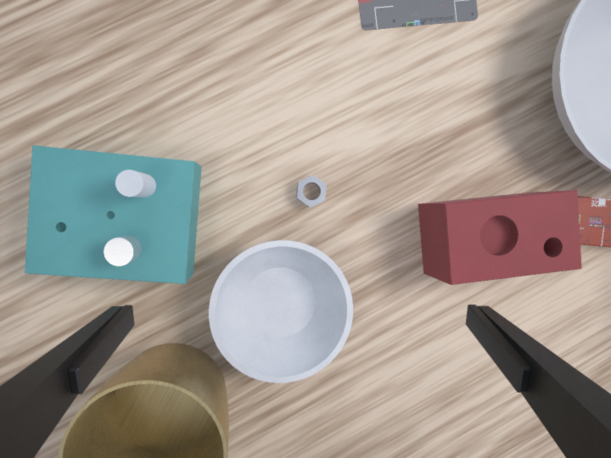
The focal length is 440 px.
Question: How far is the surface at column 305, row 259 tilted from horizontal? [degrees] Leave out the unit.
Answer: 57

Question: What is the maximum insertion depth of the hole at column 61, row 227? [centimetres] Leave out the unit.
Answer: 0.5

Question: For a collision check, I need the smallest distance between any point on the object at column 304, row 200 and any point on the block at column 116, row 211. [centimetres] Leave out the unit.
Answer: 6.6

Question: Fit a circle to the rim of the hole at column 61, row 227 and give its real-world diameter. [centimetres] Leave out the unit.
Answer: 0.6

